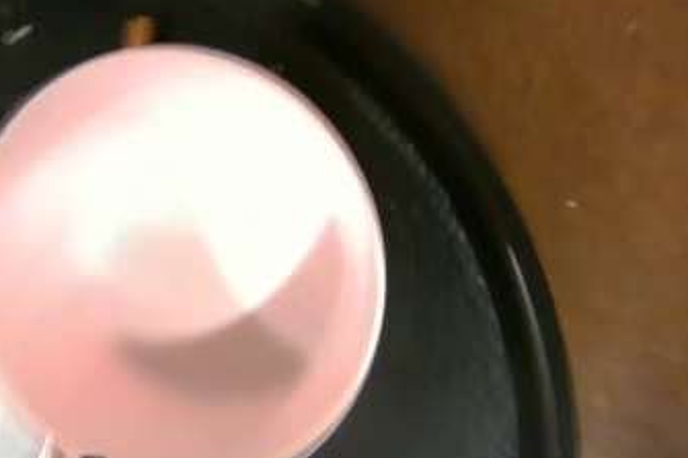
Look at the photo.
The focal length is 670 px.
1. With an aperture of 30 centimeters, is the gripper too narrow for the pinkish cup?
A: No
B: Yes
A: No
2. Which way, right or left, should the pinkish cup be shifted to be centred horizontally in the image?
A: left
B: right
B: right
